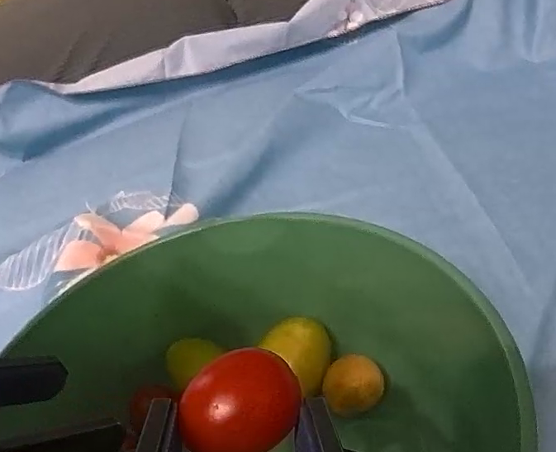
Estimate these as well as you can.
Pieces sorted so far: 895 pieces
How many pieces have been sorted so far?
So far, 895 pieces have been sorted.
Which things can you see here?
I can see a green bowl, a red tomato, some yellow-green and orange round fruits, a blue cloth with a flower pattern, and dark gripper fingers.
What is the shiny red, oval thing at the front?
It looks like a red tomato.
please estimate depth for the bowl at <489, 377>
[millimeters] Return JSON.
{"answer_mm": 142}
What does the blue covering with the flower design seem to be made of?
It seems to be made of fabric.
